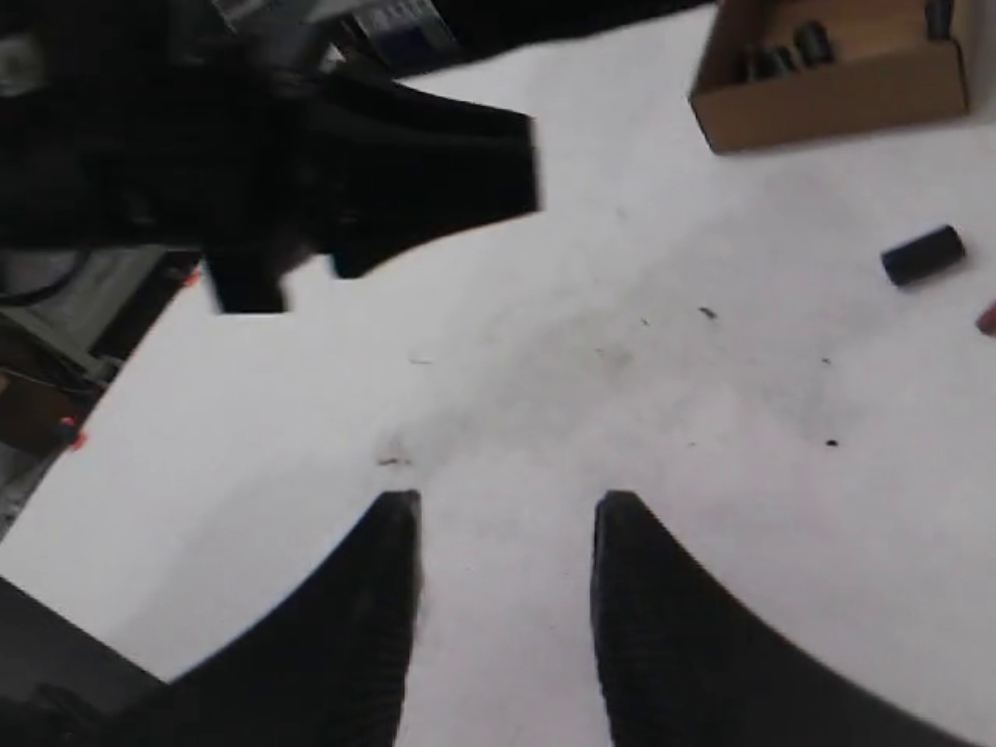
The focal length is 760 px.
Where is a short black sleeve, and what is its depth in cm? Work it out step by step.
Location: (922, 254)
Edge pixels: (916, 238), (932, 275)
Size in pixels = sqrt((932 - 916)^2 + (275 - 238)^2) = 40 px
Real size: about 2.0 cm
Depth = focal length * real size / size in pixels = 760 * 2.0 / 40 = 38.0 cm
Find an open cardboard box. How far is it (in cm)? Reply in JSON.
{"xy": [833, 70], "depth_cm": 45.0}
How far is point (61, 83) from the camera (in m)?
0.241
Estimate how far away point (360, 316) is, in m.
0.655
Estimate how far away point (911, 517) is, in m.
0.331
